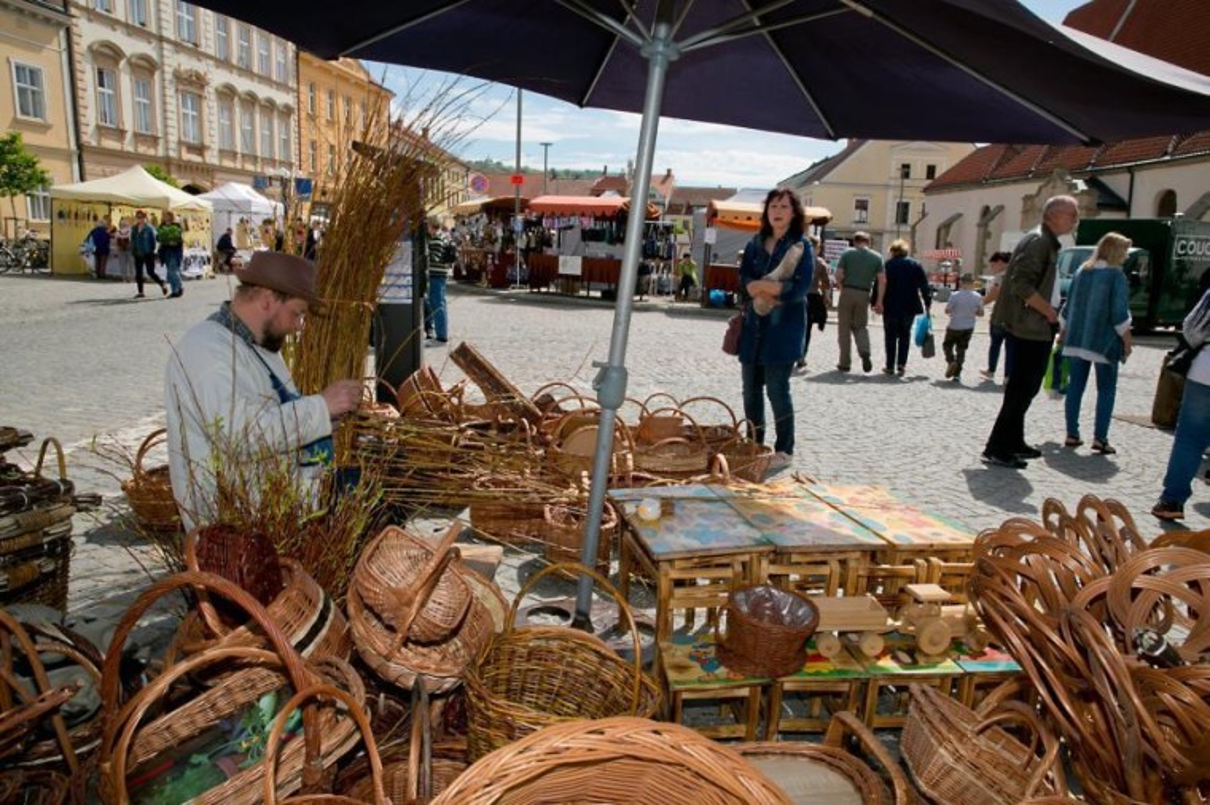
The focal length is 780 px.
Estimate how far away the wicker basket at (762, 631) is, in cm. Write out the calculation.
Edge pixels: (721, 631), (815, 631)
True size: about 26.7 cm
Size in pixels = 815 - 721 = 94 px
Distance from the camera = focal length * true size / size in pixels = 780 * 26.7 / 94 = 221.6 cm
